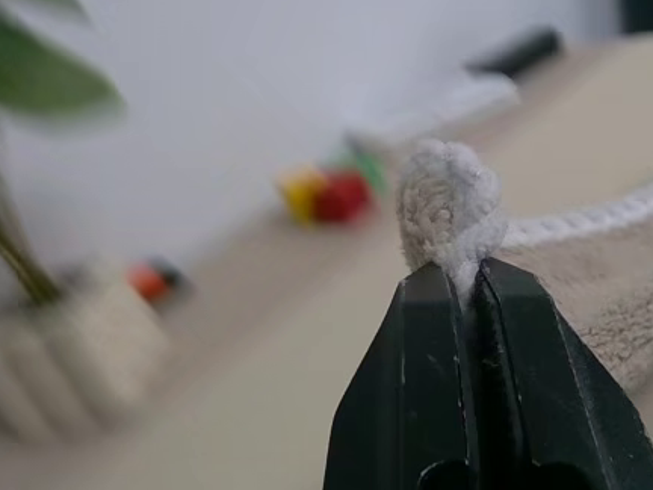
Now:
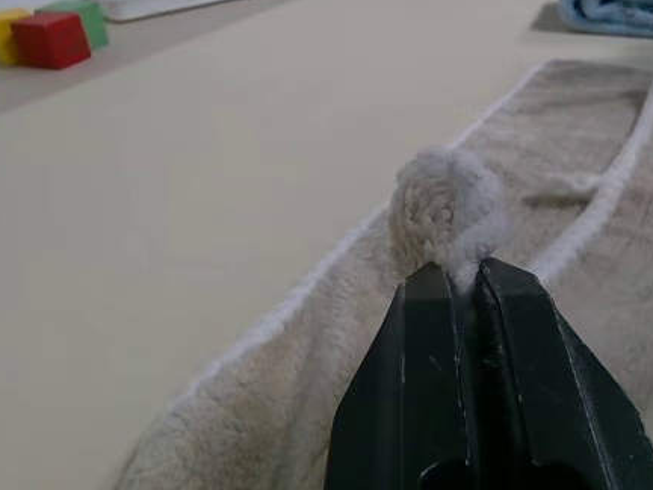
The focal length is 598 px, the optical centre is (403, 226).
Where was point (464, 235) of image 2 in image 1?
moved
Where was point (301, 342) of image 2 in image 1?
out of view
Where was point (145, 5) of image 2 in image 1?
[405, 137]
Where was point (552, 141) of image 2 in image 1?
out of view
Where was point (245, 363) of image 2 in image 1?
out of view
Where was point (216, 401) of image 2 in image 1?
out of view
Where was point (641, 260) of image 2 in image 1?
out of view
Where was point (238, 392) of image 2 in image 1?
out of view
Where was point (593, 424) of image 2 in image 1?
on the gripper
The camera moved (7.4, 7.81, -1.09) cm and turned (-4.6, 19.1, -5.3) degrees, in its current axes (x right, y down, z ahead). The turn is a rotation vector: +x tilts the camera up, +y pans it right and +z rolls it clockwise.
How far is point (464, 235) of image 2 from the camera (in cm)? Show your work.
In image 1: it moved, so can't triangulate
Depth by eye ≈ 9.4 cm
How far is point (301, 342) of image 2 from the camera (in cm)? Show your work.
In image 1: out of view, so can't triangulate
Depth by eye ≈ 20.8 cm
